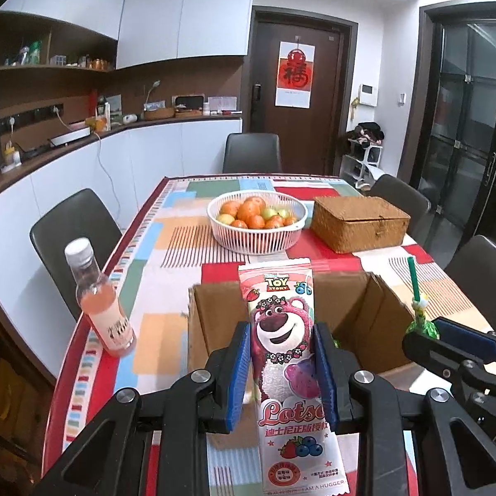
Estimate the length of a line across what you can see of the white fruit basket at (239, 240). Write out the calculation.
Real size ≈ 22.1 cm
Edges: (210, 222), (305, 222)
Apparent size = 305 - 210 = 95 px
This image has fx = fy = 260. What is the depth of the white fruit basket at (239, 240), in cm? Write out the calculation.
Distance = focal length * real size / apparent size = 260 * 22.1 / 95 = 60.5 cm
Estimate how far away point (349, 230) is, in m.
0.598
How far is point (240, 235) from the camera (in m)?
0.560
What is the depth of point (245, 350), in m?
0.105
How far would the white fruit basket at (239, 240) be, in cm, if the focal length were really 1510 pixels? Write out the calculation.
Distance = focal length * real size / apparent size = 1510 * 22.1 / 95 = 351.3 cm
